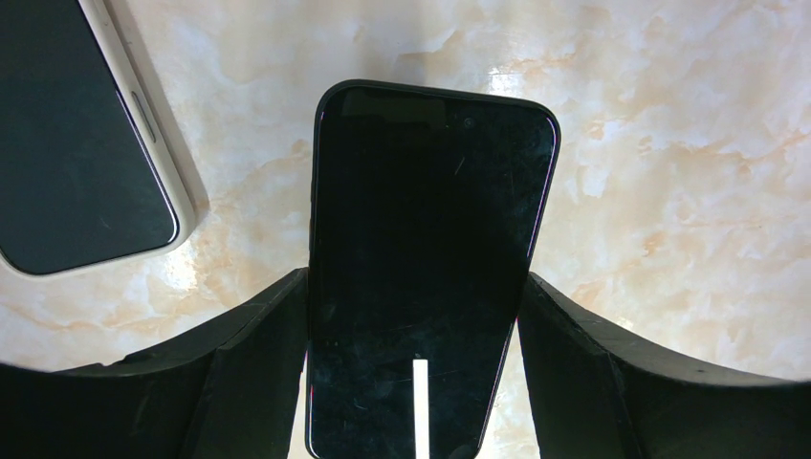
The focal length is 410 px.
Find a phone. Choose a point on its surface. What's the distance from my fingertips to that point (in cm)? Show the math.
Where the fingertips would meet: pixel (412, 283), depth ≈ 14.9 cm
Phone: pixel (434, 162), depth ≈ 12.0 cm
Forward = object depth - fingertip depth = 12.0 - 14.9 = -2.9 cm
Right of the fingertips ≈ 0.6 cm
Down from the fingertips ≈ -3.9 cm
Total distance = sqrt(forward^2 + right^2 + down^2) = sqrt((-2.9)^2 + 0.6^2 + (-3.9)^2) = 4.9 cm
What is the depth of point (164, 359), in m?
0.072
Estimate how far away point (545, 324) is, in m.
0.114
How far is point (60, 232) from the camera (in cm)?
16.1
